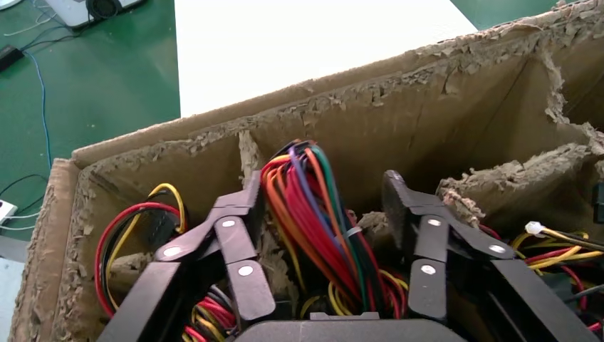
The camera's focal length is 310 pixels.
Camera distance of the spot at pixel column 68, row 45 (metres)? Somewhere near 1.658 metres.
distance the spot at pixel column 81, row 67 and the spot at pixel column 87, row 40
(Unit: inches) The distance is about 8.8 inches.
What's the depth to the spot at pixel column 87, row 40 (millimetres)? The depth is 1668 millimetres.
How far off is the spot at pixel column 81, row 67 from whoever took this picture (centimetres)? Roughly 155.4 centimetres from the viewpoint.
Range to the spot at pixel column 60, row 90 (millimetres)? Somewhere near 1480 millimetres.
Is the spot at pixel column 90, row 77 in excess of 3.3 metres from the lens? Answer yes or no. No
